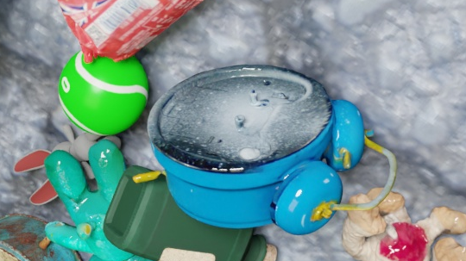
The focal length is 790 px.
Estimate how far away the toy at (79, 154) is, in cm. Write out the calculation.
Edges: (31, 203), (117, 136)
Physical size ~ 9.0 cm
Size in the image = sqrt((117 - 31)**2 + (203 - 136)**2) = 109 px
Depth = focal length * physical size / size in the image = 790 * 9.0 / 109 = 65.2 cm
